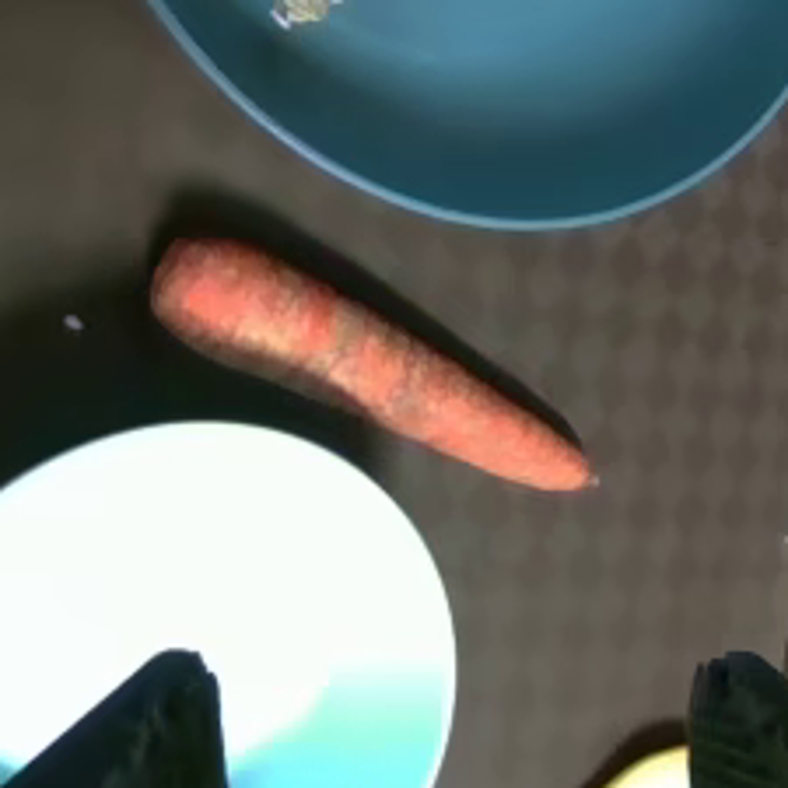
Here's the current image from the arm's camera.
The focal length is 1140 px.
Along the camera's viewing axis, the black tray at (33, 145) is 244 millimeters out.
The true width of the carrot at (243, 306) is 21 millimeters.
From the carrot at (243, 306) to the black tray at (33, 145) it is 57 millimeters.
